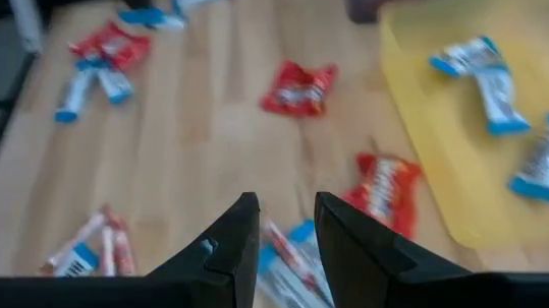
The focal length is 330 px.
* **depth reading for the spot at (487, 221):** 29 cm
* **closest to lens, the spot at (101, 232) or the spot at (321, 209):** The spot at (321, 209)
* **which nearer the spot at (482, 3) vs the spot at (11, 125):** The spot at (482, 3)
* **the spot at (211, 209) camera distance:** 33 cm
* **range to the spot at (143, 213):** 33 cm
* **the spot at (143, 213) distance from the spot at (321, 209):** 28 cm
